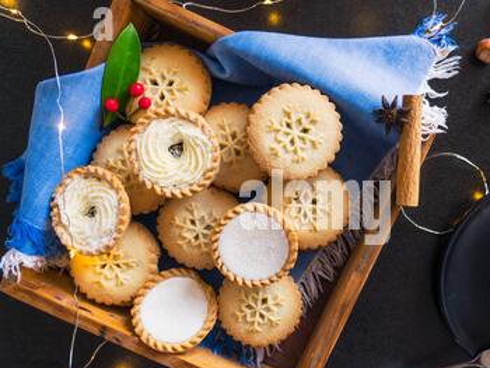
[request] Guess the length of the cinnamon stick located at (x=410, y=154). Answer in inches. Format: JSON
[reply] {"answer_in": 3.1}
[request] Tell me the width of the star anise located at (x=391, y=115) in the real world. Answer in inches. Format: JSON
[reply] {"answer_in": 1.1}
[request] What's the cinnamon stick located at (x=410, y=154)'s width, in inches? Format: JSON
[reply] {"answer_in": 0.7}
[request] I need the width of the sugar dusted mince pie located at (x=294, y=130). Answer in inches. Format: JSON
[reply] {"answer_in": 2.7}
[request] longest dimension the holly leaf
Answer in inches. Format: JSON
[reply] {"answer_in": 3.0}
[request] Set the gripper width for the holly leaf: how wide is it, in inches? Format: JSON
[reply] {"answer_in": 0.9}
